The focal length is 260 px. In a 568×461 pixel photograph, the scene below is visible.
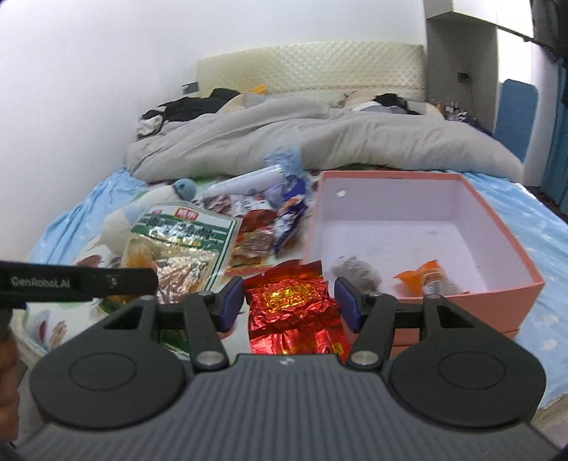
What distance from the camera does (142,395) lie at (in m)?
0.039

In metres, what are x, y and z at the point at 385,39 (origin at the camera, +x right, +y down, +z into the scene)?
(0.749, -1.412, 1.589)

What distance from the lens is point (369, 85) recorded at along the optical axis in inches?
68.01

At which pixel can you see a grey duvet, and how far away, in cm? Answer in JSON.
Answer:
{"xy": [320, 142], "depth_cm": 79.2}

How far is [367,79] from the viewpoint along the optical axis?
170.9cm

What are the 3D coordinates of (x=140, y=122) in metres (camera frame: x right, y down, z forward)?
(-1.216, -0.805, 1.805)

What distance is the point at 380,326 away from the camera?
7.2 centimetres

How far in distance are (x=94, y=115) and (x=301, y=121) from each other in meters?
1.492

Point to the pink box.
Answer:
(464,303)

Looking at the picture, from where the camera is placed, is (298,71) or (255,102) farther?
(298,71)

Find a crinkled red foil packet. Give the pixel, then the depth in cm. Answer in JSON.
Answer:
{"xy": [295, 309], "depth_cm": 13.0}

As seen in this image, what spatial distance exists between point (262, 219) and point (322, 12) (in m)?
1.910

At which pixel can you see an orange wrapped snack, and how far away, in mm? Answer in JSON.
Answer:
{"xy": [422, 277], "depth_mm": 341}

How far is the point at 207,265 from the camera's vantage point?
0.663ft

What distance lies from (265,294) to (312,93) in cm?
197.5

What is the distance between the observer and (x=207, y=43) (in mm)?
1784

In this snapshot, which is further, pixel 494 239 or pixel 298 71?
pixel 298 71

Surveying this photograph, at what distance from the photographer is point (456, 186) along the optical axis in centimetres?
47.7

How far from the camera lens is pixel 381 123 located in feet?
2.712

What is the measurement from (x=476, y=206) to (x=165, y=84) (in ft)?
8.247

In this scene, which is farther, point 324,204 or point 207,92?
point 207,92
